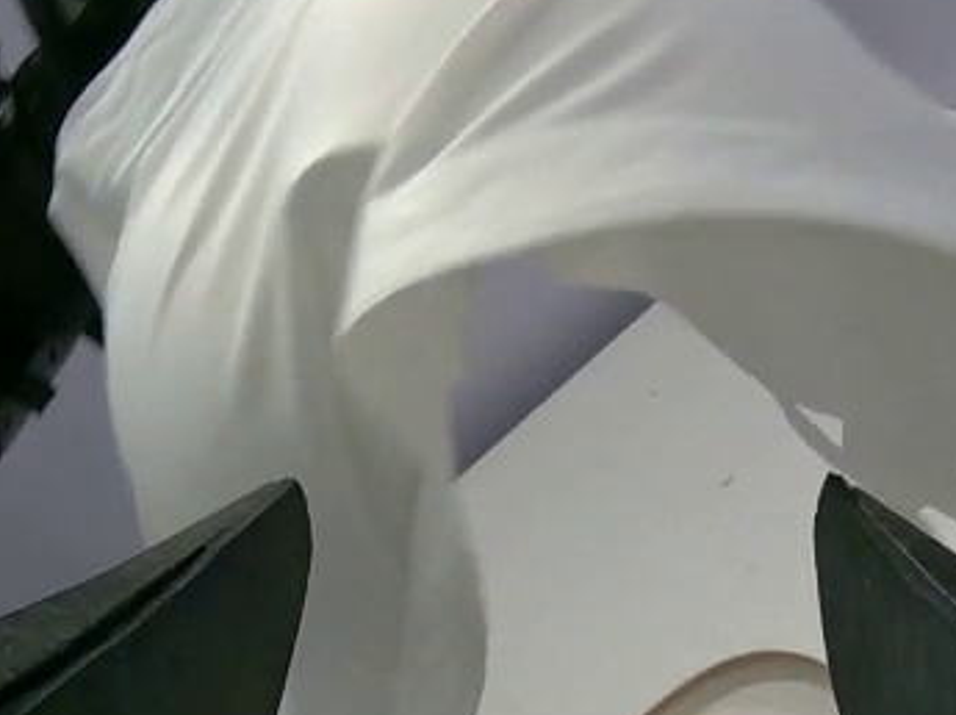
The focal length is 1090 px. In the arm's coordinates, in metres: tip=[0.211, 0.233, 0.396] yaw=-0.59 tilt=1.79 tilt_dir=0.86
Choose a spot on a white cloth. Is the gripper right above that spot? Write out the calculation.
White cloth: at (417, 76)
Going straight down, the gripper lands: below the image
Error right in the image ≈ 0.002 m
Error up in the image ≈ 0.047 m
Image right, in the arm's axes = (cos(yaw), sin(yaw)) = (cos(-0.59), sin(-0.59)) = (0.831, -0.556)
Image up, in the arm's axes = (-sin(yaw), cos(yaw)) = (0.556, 0.831)
Move = error right × image right + error up × image up = 0.002 × (0.831, -0.556) + 0.047 × (0.556, 0.831) = (0.028, 0.038) m
Target = tip + move = (0.211, 0.233) + (0.028, 0.038) = (0.239, 0.271) m
Length of the move = √(0.028² + 0.038²) = 0.047 m
Lined up (within 0.02 m)? 0.047 ≥ 0.02, so no
